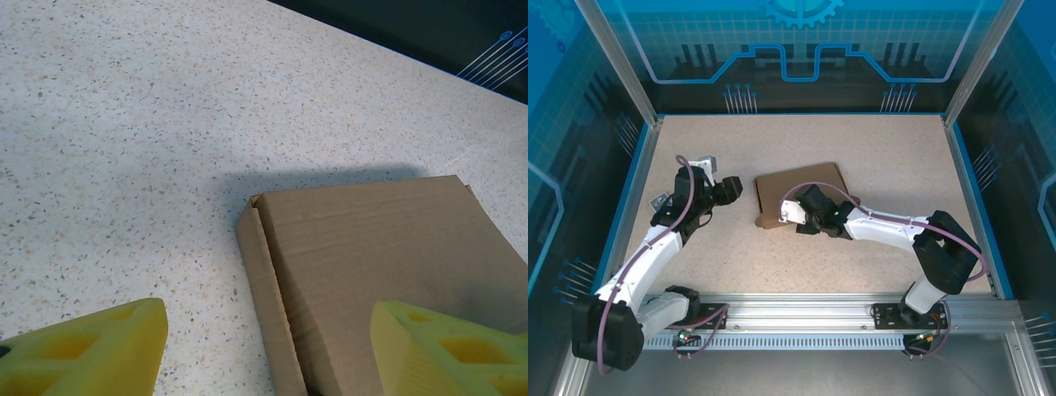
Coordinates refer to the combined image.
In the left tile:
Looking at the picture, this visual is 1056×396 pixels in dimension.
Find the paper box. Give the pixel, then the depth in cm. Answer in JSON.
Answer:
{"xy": [387, 263], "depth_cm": 26.1}

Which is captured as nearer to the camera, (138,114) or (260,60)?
(138,114)

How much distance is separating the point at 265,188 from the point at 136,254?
0.446 ft

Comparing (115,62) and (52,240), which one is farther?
(115,62)

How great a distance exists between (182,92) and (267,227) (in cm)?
17.8

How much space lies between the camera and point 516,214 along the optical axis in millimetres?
497

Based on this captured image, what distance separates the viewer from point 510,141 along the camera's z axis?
0.591 meters

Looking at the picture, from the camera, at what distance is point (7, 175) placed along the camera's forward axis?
23.4cm

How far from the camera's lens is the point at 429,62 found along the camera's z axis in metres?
0.603

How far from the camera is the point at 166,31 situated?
13.93 inches

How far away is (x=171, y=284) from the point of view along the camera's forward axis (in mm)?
250

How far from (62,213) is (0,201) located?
4.0 centimetres

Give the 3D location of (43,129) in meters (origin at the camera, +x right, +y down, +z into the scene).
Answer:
(-0.179, -0.055, 0.257)

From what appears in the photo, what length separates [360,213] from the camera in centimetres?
28.0

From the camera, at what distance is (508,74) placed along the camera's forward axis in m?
0.640

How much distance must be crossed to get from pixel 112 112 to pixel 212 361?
0.748 feet

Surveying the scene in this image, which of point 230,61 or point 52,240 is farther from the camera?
point 230,61

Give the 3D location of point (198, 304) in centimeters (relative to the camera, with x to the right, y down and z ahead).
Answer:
(-5.2, 8.5, 25.2)
